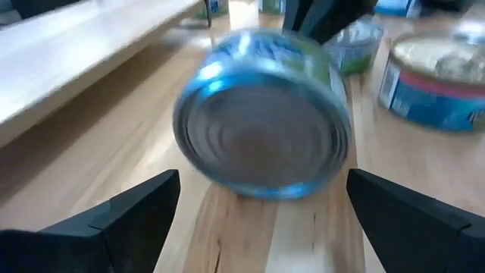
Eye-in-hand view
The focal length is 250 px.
horizontal and vertical gripper correction for the green-label tuna tin at pixel [261, 122]: left 0.003 m and up 0.026 m
the green-label tuna tin at pixel [261, 122] depth: 0.104 m
